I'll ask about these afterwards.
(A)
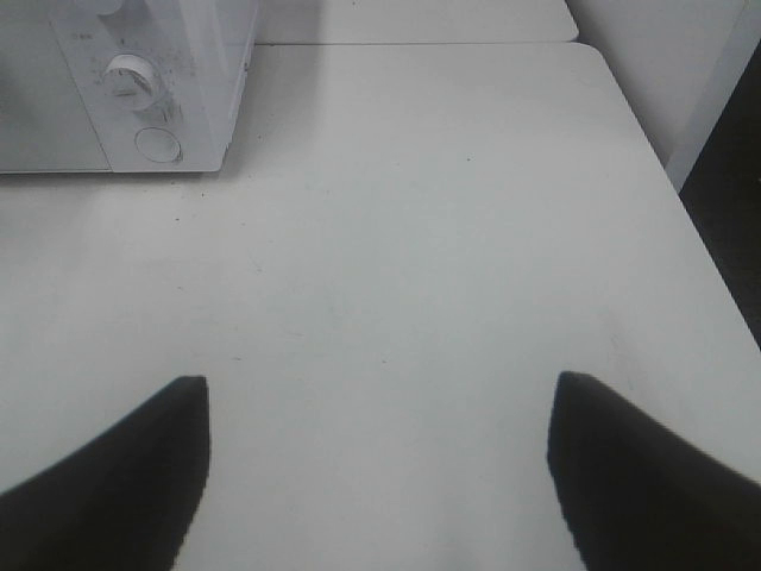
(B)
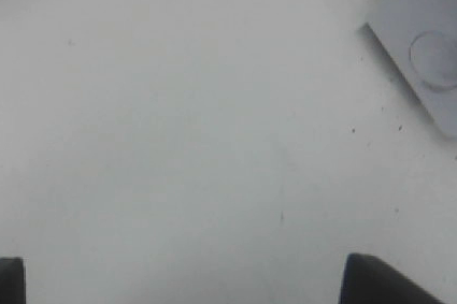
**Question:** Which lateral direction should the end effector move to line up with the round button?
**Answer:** right

